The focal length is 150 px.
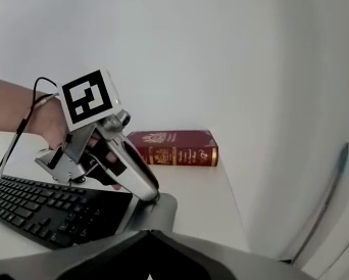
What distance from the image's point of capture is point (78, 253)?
56mm

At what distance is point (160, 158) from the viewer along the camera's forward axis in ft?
1.232

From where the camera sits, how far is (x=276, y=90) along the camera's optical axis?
0.463 meters

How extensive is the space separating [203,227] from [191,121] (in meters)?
0.375

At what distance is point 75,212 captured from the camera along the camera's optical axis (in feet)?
0.625

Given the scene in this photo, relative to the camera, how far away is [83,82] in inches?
5.93

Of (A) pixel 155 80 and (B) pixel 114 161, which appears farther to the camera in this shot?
(A) pixel 155 80

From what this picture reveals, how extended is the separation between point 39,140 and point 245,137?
0.932 meters

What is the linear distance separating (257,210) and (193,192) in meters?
0.507

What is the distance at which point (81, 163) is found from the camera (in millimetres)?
180

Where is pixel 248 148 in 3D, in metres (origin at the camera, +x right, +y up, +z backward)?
(0.261, -0.027, -0.529)

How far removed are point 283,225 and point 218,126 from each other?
58.7 cm

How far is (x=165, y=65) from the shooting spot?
1.576 feet

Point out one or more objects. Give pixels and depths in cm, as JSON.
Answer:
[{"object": "mouse", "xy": [154, 205], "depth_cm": 19.5}, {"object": "keyboard", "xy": [44, 205], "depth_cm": 19.5}]

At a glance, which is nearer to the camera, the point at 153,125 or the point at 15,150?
the point at 153,125

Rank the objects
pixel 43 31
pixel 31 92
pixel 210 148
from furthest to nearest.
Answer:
pixel 43 31
pixel 210 148
pixel 31 92

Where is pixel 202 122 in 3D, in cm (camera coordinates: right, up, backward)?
(9.4, 5.7, -52.2)

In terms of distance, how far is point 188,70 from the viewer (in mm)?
479
